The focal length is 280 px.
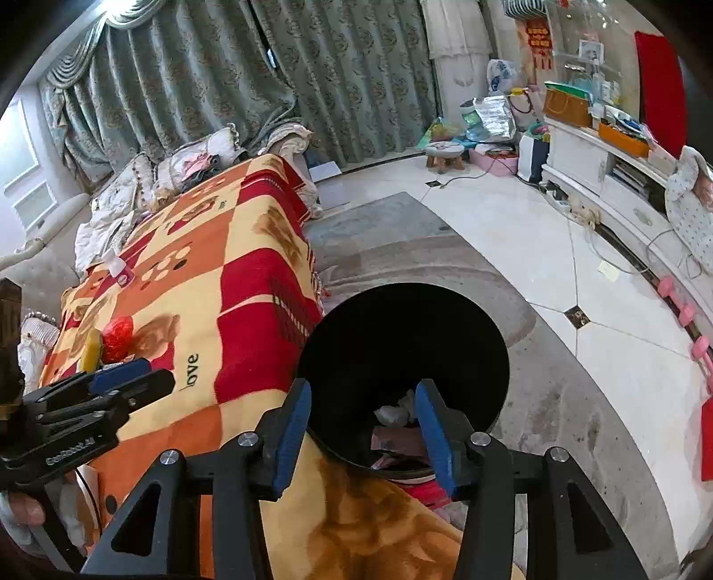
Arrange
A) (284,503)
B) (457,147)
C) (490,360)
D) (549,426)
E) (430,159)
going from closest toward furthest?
(284,503) < (490,360) < (549,426) < (457,147) < (430,159)

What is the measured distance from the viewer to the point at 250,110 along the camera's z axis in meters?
1.332

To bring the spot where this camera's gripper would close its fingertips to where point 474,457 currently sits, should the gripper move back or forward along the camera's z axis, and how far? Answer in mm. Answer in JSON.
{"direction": "back", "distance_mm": 60}

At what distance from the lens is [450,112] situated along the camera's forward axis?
5.215ft

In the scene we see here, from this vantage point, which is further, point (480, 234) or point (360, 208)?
point (360, 208)

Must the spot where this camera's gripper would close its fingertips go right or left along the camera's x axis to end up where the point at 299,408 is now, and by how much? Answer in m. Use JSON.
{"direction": "left", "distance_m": 0.024}

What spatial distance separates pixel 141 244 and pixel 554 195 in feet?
6.158

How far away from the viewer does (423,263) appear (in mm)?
1013

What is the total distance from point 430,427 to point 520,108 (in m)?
1.967

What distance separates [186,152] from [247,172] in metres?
1.023

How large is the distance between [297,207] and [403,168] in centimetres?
125.0

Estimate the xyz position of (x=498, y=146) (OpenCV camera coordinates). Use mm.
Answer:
(916, -1119, 1378)

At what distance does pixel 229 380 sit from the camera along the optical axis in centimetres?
24.7

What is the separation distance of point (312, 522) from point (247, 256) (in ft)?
1.208

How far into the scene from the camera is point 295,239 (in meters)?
0.560

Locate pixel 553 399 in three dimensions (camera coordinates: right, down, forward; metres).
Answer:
(0.527, 0.224, 0.585)

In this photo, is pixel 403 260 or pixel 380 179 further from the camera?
pixel 380 179

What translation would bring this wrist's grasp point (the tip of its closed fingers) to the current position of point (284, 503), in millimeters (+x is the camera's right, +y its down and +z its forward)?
(-57, 102, 37)

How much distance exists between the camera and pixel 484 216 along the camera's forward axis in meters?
1.147

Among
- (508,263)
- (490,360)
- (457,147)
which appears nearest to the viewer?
(490,360)

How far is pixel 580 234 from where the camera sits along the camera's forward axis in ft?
3.107

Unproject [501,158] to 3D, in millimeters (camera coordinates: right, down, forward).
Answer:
(885, -980, 1326)

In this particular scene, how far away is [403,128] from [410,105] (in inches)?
8.89

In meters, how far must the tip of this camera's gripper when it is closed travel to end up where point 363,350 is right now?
0.210

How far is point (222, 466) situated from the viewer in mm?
61

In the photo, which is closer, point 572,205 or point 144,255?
point 144,255

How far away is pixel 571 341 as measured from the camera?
2.192ft
